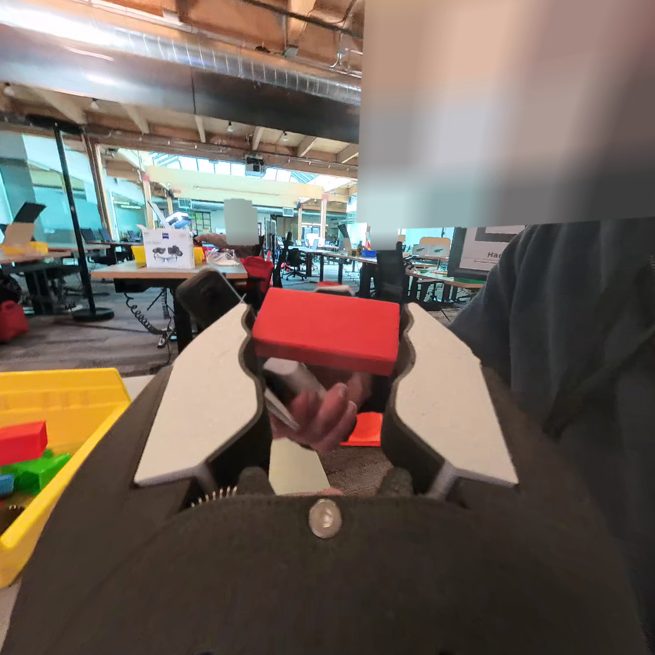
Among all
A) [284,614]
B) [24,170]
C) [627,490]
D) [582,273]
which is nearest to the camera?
[284,614]

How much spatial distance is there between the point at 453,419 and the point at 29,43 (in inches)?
195.29

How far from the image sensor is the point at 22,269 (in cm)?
247.9

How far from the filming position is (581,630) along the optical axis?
0.129 ft

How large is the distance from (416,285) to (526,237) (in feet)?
8.622

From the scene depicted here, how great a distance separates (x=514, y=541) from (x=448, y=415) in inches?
1.08

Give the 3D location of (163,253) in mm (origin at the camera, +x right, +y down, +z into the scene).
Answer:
(-961, -432, 1614)

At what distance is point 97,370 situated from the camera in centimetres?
37.6

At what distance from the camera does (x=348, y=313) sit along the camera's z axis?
120 millimetres

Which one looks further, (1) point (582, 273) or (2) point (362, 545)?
(1) point (582, 273)

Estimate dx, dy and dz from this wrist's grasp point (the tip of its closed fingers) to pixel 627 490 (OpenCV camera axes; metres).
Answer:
(0.193, 0.116, 0.034)

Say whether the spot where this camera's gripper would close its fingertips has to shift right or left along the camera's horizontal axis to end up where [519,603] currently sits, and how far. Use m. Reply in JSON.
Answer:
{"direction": "right", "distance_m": 0.028}

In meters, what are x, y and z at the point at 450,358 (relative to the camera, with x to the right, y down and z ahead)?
(0.041, 0.010, 0.091)

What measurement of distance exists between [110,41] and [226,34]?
1.214 meters

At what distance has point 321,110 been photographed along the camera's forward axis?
3713 millimetres

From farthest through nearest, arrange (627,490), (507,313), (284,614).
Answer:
(507,313), (627,490), (284,614)

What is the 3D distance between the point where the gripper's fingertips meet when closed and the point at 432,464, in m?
0.093

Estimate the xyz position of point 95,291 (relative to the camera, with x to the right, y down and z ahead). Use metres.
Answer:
(-3.715, -0.575, 4.392)

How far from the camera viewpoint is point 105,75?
2.989 meters

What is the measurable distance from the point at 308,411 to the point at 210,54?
13.035 feet

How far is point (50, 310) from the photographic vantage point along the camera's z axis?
3270 mm

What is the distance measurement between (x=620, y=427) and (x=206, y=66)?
13.492 feet

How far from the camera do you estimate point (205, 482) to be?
0.061m

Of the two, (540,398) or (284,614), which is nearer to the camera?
(284,614)

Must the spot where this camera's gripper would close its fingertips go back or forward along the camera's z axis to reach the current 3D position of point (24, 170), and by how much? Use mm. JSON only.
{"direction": "forward", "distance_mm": 4647}

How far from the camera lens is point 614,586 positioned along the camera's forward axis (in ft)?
0.145
